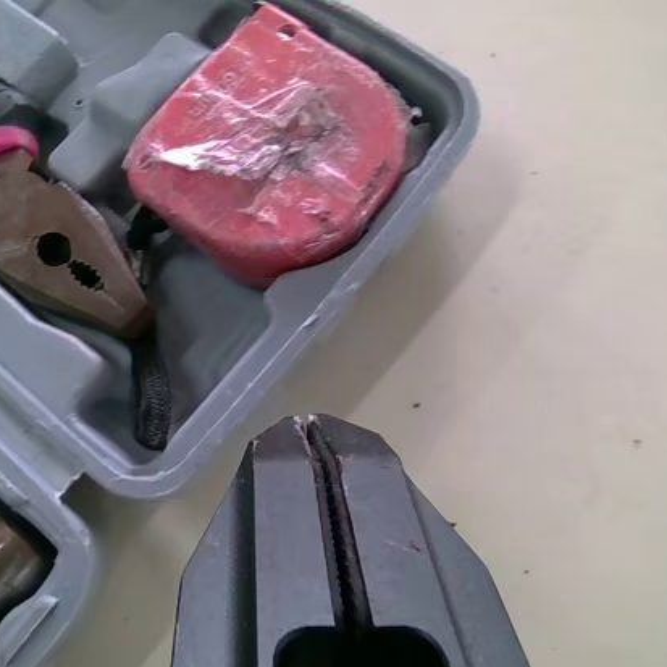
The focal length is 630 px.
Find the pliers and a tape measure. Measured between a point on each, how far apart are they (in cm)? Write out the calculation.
Pliers: at (41, 243), depth: about 14.9 cm
Tape measure: at (268, 144), depth: about 13.6 cm
Difference in the image plane: about 5.7 cm
Depth difference = 14.9 - 13.6 = 1.3 cm
Total distance = sqrt(difference in the image plane^2 + depth difference^2) = sqrt(5.7^2 + 1.3^2) = 5.8 cm
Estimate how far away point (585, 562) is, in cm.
12.7
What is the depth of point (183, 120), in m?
0.143
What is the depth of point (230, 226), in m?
0.133
